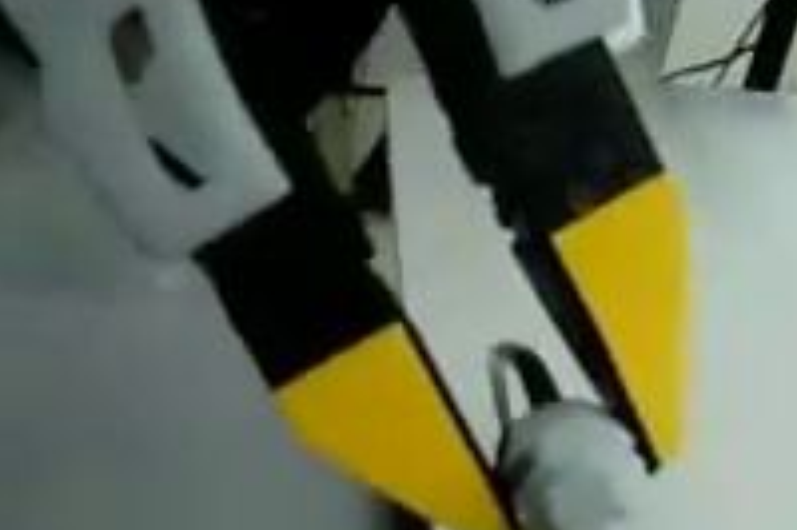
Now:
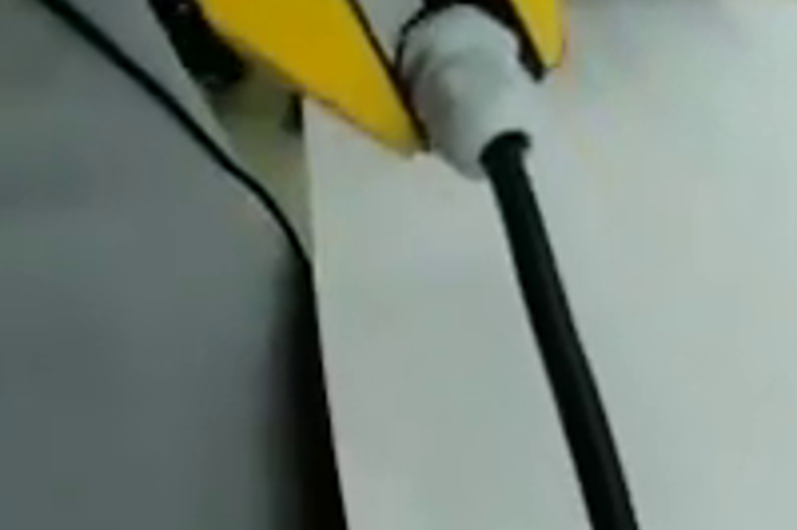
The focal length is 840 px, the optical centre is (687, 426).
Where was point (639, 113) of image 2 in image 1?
[729, 240]
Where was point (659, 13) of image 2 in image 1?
[740, 133]
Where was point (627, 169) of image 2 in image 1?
[720, 301]
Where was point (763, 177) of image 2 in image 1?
out of view
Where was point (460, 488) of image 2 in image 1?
out of view
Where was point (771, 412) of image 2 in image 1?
out of view
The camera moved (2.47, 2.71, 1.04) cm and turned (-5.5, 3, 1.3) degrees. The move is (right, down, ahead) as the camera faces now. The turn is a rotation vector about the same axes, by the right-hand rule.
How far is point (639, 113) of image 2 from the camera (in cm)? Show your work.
In image 1: (729, 240)
Lens distortion: too large to triangulate
Depth by eye ≈ 47.4 cm
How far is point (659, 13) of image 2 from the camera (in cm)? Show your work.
In image 1: (740, 133)
Lens distortion: too large to triangulate
Depth by eye ≈ 56.4 cm
